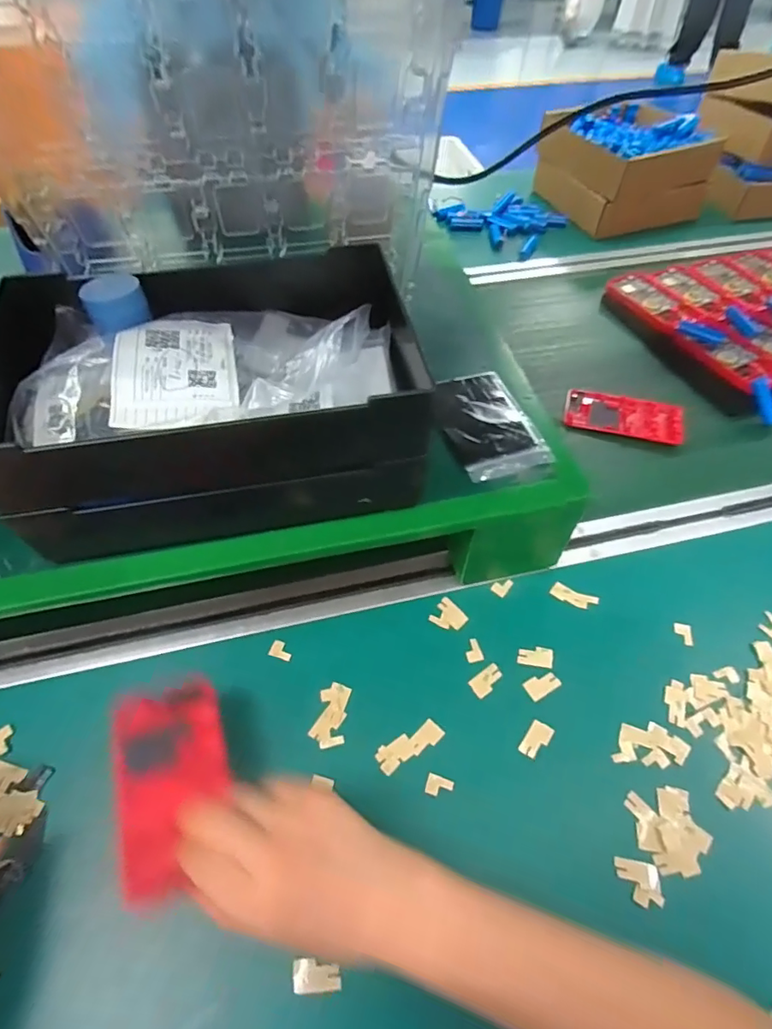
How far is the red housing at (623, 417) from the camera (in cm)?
59.2
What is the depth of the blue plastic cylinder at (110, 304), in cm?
35.1
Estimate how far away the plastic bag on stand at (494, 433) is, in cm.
42.3
